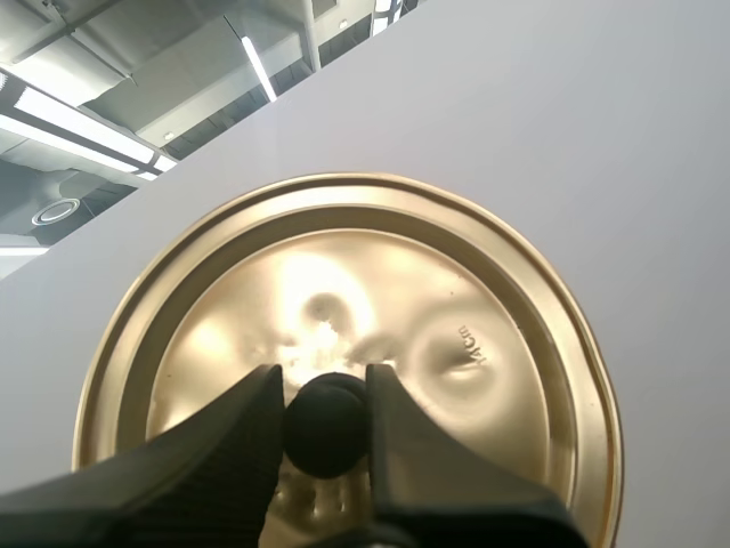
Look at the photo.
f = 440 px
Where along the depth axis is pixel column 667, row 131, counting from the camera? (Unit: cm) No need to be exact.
approximately 35 cm
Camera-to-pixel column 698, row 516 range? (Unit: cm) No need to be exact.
approximately 29 cm
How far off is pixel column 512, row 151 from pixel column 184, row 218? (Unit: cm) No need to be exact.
approximately 27 cm
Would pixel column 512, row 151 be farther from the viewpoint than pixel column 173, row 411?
yep
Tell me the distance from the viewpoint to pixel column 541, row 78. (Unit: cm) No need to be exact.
approximately 36 cm
